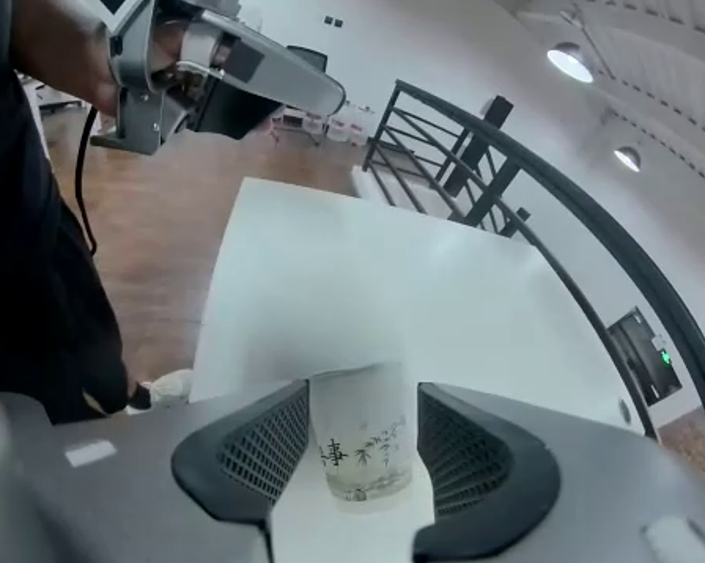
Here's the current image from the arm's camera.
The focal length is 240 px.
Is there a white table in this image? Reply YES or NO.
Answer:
YES.
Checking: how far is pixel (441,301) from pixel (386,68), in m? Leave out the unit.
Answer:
3.490
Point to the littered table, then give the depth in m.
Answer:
Littered table not visible.
